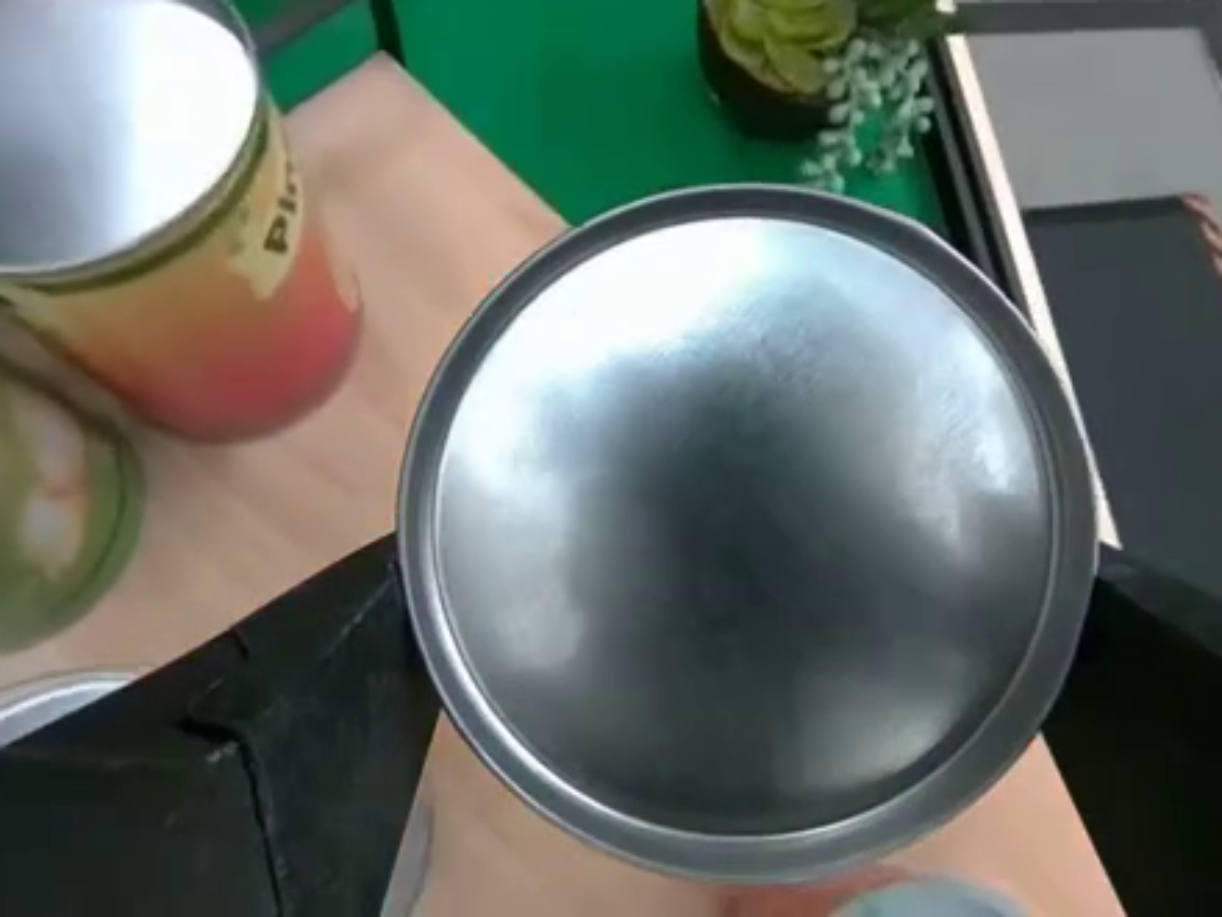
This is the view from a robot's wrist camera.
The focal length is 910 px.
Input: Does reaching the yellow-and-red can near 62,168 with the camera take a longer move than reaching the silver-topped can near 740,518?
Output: yes
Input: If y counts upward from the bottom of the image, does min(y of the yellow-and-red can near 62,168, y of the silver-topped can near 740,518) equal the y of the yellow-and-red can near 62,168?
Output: no
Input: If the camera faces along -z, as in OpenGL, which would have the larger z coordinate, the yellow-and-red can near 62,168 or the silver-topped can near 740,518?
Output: the silver-topped can
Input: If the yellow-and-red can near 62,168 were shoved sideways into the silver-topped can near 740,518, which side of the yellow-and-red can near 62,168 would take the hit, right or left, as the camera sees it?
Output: right
